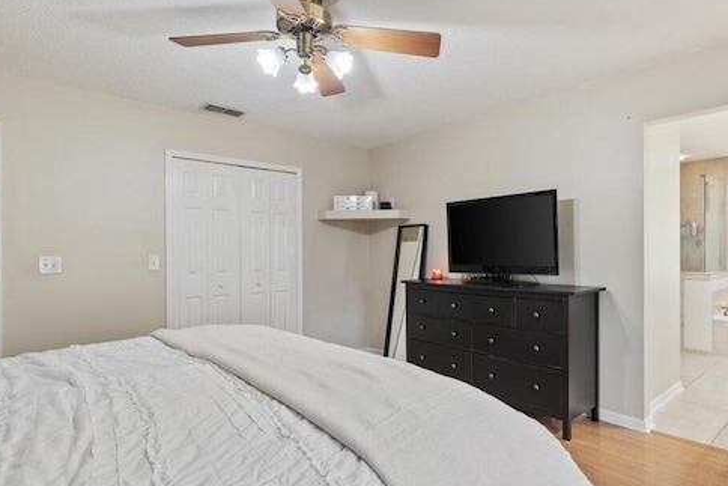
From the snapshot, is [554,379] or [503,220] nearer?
[554,379]

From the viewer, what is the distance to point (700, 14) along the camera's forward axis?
2102mm

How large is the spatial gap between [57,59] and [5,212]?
40.8 inches

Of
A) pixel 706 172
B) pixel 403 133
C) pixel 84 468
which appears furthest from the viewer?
pixel 706 172

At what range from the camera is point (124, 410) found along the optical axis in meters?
1.28

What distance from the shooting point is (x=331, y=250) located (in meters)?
4.62

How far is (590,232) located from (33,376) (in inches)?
124

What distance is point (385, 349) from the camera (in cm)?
448

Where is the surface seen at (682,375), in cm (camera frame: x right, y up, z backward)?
(292, -121, -384)

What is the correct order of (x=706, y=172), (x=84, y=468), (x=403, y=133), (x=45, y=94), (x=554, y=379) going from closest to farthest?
(x=84, y=468), (x=554, y=379), (x=45, y=94), (x=403, y=133), (x=706, y=172)

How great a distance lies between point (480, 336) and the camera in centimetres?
310

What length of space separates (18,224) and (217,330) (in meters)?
1.74

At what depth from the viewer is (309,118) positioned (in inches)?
152

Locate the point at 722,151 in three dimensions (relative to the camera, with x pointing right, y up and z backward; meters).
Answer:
(4.09, 1.04, -4.79)

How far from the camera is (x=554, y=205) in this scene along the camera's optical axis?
294 centimetres

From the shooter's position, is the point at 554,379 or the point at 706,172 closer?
the point at 554,379

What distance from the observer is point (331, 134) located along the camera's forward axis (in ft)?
14.3

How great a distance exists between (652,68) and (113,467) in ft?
10.9

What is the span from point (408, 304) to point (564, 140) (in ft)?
5.80

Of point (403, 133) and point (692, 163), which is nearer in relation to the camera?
point (403, 133)

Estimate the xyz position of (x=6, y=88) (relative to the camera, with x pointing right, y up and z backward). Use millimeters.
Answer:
(-2285, 993, -3014)

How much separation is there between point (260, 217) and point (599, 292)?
9.45 ft

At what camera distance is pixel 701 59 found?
8.17 feet
